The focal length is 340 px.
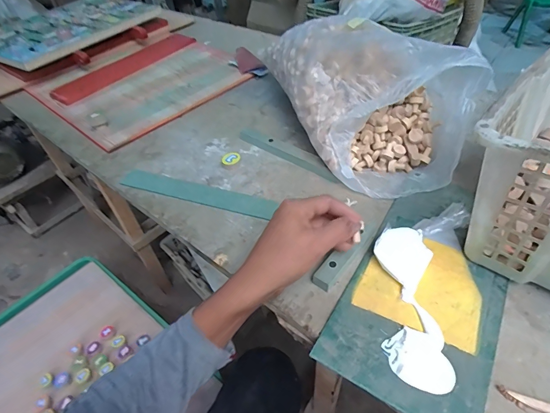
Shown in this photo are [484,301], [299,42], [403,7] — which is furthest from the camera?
[403,7]

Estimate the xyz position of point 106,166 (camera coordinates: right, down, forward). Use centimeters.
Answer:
(-27.7, -6.6, 55.2)

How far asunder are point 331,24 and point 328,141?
0.636 ft

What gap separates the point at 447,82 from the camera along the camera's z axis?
43.2 cm

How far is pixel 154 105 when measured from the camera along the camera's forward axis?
2.136 ft

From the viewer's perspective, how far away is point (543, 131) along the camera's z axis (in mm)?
480

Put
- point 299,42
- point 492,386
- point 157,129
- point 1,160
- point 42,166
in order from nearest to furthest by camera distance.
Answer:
point 492,386
point 299,42
point 157,129
point 1,160
point 42,166

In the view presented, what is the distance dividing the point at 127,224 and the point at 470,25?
1.55 metres

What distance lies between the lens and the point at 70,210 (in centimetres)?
156.3

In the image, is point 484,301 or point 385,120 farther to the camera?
point 385,120

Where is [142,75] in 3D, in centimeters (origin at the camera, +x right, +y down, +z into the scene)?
(-29.8, -29.3, 75.2)

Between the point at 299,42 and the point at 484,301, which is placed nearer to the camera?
the point at 484,301

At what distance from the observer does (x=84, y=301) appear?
2.843 feet

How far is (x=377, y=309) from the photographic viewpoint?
348mm

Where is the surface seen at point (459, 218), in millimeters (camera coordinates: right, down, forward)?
(220, 14, 398)

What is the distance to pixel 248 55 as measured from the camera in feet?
2.49

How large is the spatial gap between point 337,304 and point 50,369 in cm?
75.5

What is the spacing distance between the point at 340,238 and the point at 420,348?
12.4 cm

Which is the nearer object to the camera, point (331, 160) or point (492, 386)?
point (492, 386)

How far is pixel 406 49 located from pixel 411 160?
0.15 metres

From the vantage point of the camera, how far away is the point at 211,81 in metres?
0.71

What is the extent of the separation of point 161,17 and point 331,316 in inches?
36.35

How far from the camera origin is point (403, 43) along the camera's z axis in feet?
1.43
